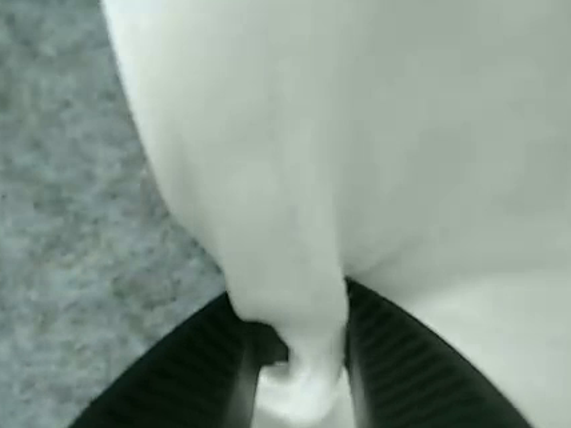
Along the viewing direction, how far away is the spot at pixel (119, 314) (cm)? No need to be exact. 12 centimetres
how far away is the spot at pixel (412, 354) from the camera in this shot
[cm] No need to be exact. 10 centimetres
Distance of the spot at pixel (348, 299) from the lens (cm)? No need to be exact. 12 centimetres
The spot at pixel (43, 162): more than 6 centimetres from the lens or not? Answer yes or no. Yes
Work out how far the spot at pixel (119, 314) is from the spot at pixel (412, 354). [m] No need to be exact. 0.05 metres
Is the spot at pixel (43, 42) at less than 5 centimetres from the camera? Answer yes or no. No
